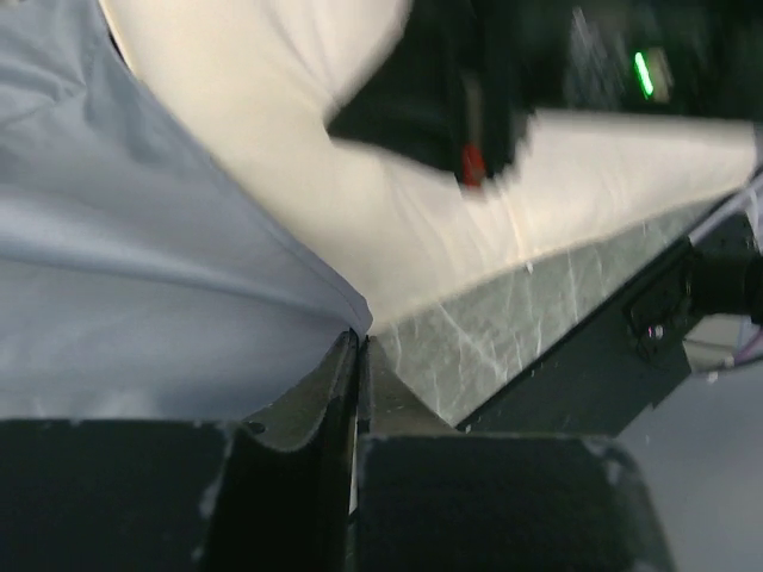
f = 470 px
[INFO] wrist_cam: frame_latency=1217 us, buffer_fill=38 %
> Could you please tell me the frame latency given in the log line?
1217 us
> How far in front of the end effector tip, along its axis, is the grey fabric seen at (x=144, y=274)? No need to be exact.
About 80 millimetres
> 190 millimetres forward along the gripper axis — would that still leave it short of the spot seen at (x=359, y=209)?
No
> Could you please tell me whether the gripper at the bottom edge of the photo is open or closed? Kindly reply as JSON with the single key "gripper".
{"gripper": "closed"}
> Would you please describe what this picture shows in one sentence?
A dark gripper holds the edge of a grey-blue fabric above a cream-coloured material on a green marbled surface, with another blurry black device carrying a small green light at the upper right.
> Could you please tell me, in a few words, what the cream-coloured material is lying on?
A green marbled surface
